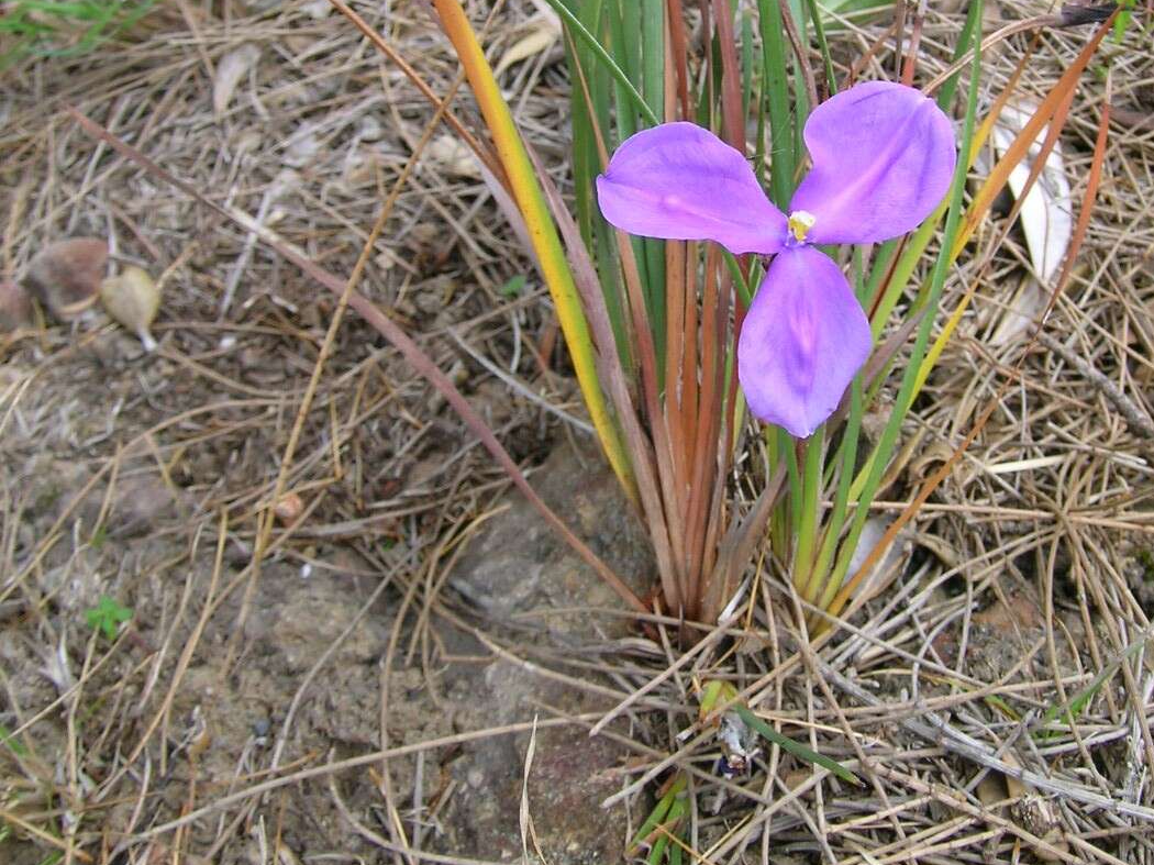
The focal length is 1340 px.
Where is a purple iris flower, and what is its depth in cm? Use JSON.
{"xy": [829, 209], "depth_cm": 21.7}
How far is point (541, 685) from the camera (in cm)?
30.6
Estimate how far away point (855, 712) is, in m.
0.28
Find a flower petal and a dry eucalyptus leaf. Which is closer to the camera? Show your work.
Flower petal: pixel (800, 341), depth ≈ 21.0 cm
Dry eucalyptus leaf: pixel (1038, 199), depth ≈ 35.4 cm
Comparison: 21.0 < 35.4
Closer to the camera: flower petal
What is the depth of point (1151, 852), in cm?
27.0
